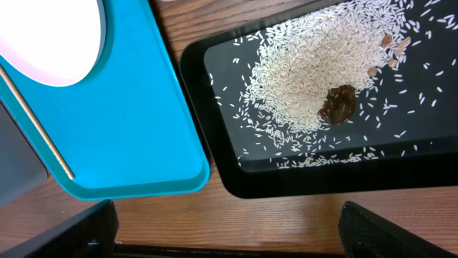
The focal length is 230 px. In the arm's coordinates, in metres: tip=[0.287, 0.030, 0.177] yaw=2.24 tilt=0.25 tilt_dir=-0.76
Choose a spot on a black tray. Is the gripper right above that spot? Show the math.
Black tray: pixel (253, 180)
Where the gripper would land: (268, 88)
Offset right in the picture ≈ -0.009 m
Offset up in the picture ≈ -0.122 m
Picture right, in the arm's axes = (cos(yaw), sin(yaw)) = (cos(2.24), sin(2.24)) = (-0.620, 0.784)
Picture up, in the arm's axes = (-sin(yaw), cos(yaw)) = (-0.784, -0.620)
Move = offset right × picture right + offset up × picture up = -0.009 × (-0.620, 0.784) + (-0.122) × (-0.784, -0.620) = (0.101, 0.069) m
New position = tip + move = (0.287, 0.030) + (0.101, 0.069) = (0.388, 0.099) m
Distance to move = √(0.101² + 0.069²) = 0.122 m
Lined up (within 0.02 m)? 0.122 ≥ 0.02, so no
